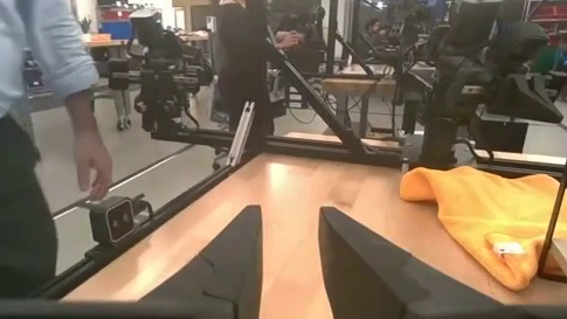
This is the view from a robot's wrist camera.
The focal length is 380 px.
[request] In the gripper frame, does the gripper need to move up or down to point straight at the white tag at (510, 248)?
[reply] down
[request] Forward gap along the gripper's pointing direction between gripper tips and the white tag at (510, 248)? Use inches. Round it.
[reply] 10
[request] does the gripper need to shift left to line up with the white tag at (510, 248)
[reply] nope
